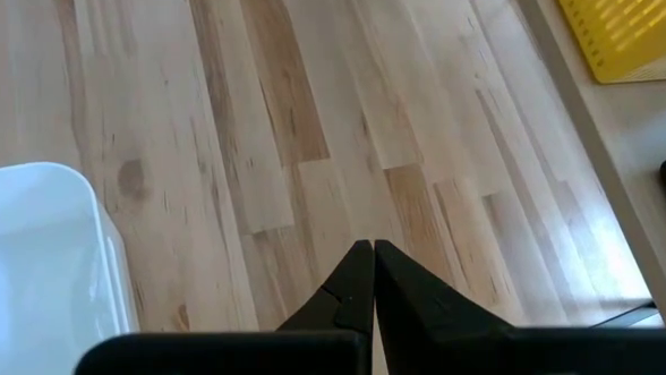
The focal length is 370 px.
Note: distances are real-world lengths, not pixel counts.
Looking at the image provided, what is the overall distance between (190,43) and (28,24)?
11.7 cm

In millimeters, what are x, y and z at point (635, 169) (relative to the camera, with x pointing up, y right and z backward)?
(10, 173, -203)

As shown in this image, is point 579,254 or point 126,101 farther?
point 579,254

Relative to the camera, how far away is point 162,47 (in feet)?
1.026

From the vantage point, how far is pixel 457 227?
330mm

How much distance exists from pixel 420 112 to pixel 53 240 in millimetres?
315

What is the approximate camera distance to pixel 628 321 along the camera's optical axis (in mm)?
345

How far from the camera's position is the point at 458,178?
0.347 metres

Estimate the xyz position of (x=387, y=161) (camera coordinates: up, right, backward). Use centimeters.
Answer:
(2.4, 5.0, -33.3)

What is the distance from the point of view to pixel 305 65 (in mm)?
344

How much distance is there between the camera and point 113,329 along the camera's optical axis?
23.9cm

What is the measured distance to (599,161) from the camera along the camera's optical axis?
207 mm

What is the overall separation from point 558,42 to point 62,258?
0.346 metres

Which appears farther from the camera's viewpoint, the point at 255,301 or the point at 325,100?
the point at 325,100

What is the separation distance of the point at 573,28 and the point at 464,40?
0.662ft

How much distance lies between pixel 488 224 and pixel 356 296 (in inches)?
12.01

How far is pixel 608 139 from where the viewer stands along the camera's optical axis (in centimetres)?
20.4

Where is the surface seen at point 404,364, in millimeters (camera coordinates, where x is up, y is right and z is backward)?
(-35, 14, -72)

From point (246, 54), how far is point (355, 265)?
0.294 m

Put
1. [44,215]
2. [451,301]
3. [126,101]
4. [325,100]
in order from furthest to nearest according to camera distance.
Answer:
[325,100]
[126,101]
[44,215]
[451,301]

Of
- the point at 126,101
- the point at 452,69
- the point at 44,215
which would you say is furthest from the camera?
the point at 452,69

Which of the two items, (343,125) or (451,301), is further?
(343,125)

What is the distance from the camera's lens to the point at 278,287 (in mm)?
274
